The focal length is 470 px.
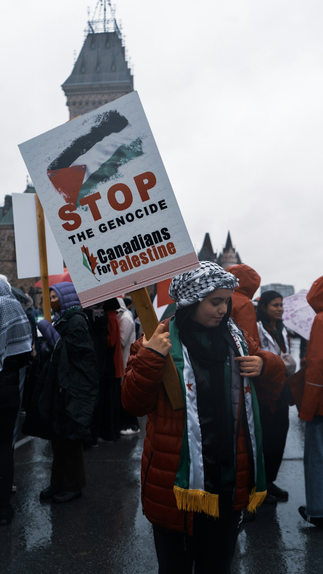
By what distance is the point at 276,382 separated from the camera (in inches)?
89.2

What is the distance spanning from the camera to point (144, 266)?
6.65 ft

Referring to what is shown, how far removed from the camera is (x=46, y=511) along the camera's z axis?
3.93 meters

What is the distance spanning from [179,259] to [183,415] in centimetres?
68

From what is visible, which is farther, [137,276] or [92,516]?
[92,516]

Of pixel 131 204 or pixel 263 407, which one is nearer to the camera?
pixel 131 204

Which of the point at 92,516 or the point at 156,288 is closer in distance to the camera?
the point at 92,516

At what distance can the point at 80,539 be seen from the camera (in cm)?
347

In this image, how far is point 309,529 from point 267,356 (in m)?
2.24

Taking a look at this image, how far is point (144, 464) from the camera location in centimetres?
213

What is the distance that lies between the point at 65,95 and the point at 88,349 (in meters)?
76.3

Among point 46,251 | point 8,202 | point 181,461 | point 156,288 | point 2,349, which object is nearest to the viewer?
point 181,461

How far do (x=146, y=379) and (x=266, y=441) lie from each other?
8.57 feet

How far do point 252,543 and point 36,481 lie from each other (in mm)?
2204

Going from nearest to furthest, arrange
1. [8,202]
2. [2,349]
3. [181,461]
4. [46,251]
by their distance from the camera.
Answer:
[181,461] < [2,349] < [46,251] < [8,202]

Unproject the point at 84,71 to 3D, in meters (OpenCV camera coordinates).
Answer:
(-11.54, -32.42, 70.94)

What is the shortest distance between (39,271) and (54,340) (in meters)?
0.70

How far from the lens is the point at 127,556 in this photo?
326 cm

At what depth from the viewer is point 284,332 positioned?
4.70 metres

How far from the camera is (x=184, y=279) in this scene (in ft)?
7.07

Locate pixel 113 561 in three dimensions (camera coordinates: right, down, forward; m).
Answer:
(-0.33, 1.86, 3.20)

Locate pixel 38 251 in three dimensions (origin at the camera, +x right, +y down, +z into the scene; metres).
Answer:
(-1.15, -0.33, 4.40)

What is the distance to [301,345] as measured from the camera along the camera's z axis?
8422 mm
